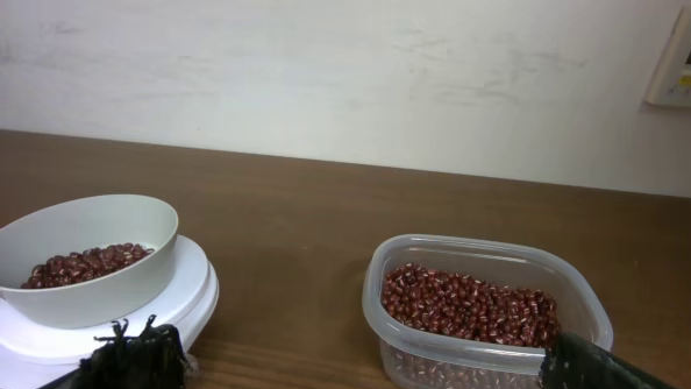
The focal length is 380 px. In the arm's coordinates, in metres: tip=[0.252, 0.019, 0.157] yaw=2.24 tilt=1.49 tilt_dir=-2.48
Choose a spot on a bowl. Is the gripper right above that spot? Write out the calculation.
Bowl: at (105, 220)
Where the gripper would land: below the image
Offset right in the image ≈ -0.220 m
Offset up in the image ≈ 0.206 m
Image right, in the arm's axes = (cos(yaw), sin(yaw)) = (cos(2.24), sin(2.24)) = (-0.620, 0.784)
Image up, in the arm's axes = (-sin(yaw), cos(yaw)) = (-0.784, -0.620)
Move = offset right · image right + offset up · image up = -0.220 · (-0.620, 0.784) + 0.206 · (-0.784, -0.620) = (-0.025, -0.300) m
Target = tip + move = (0.252, 0.019) + (-0.025, -0.300) = (0.227, -0.281) m
Distance to move = √((-0.025)² + (-0.300)²) = 0.301 m
Lined up (within 0.02 m)? 0.301 ≥ 0.02, so no
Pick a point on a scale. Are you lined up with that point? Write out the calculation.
Scale: at (42, 349)
Where the gripper would land: below the image
Offset right in the image ≈ -0.205 m
Offset up in the image ≈ 0.101 m
Image right, in the arm's axes = (cos(yaw), sin(yaw)) = (cos(2.24), sin(2.24)) = (-0.620, 0.784)
Image up, in the arm's axes = (-sin(yaw), cos(yaw)) = (-0.784, -0.620)
Move = offset right · image right + offset up · image up = -0.205 · (-0.620, 0.784) + 0.101 · (-0.784, -0.620) = (0.048, -0.223) m
Target = tip + move = (0.252, 0.019) + (0.048, -0.223) = (0.300, -0.204) m
Distance to move = √(0.048² + (-0.223)²) = 0.228 m
Lined up (within 0.02 m)? 0.228 ≥ 0.02, so no
